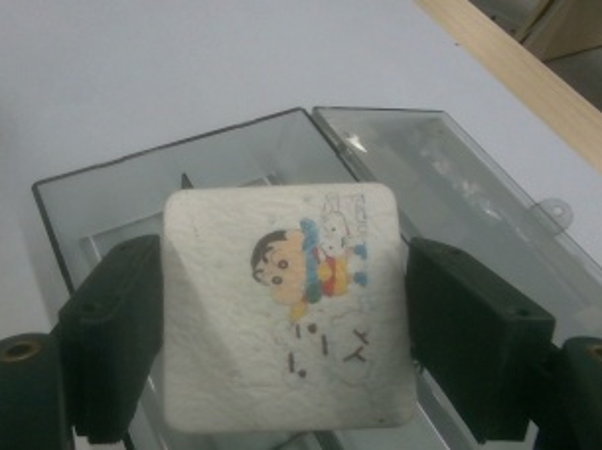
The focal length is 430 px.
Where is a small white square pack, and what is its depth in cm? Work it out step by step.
Pixel: (287, 344)
Edges: (285, 185), (290, 430)
Size in pixels = sqrt((290 - 285)^2 + (430 - 185)^2) = 245 px
Physical size: about 5.0 cm
Depth = focal length * physical size / size in pixels = 430 * 5.0 / 245 = 8.8 cm
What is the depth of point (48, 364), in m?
0.062
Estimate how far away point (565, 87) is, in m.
0.357
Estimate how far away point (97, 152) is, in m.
0.230
